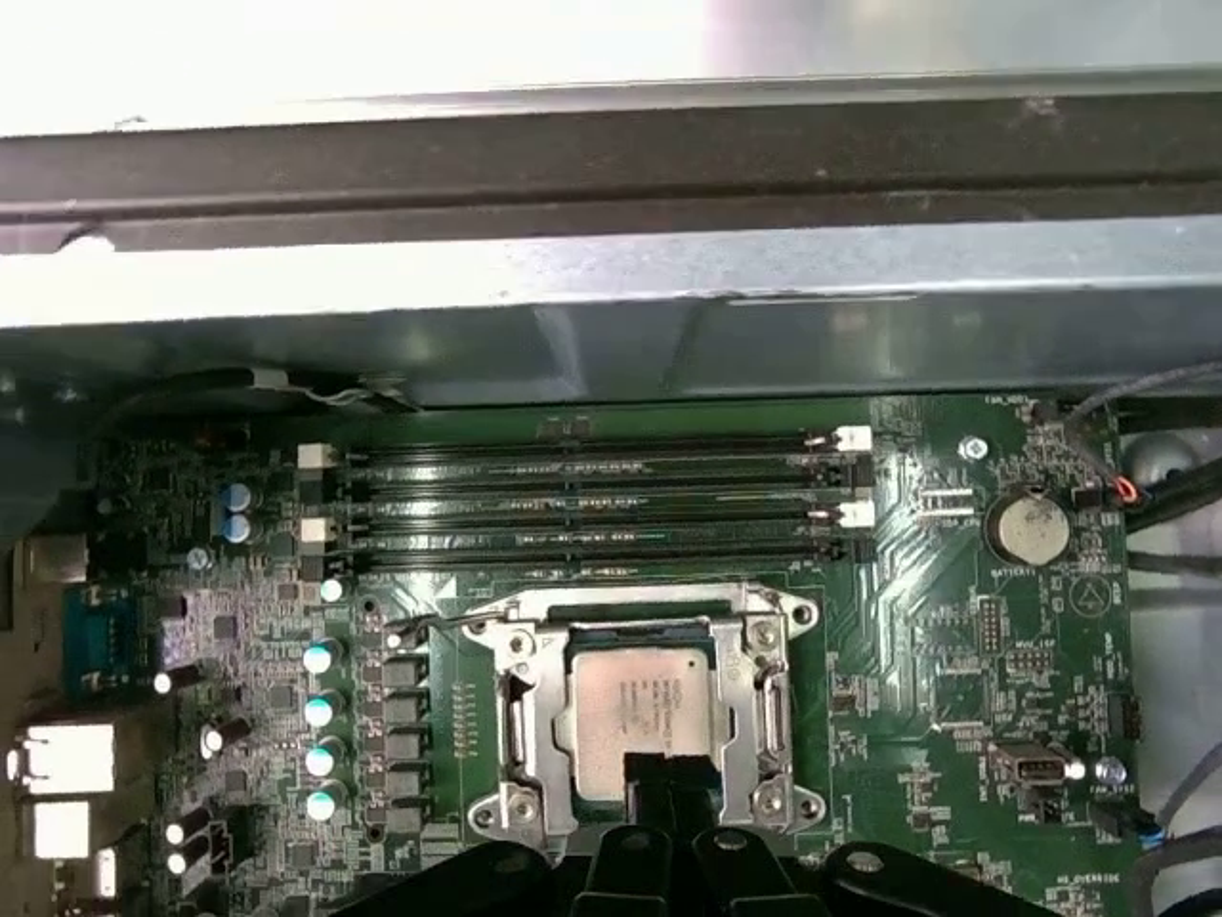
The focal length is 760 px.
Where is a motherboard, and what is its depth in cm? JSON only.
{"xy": [405, 631], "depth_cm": 21.4}
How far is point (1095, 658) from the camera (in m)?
0.218
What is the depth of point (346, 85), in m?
0.255
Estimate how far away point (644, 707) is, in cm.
21.1
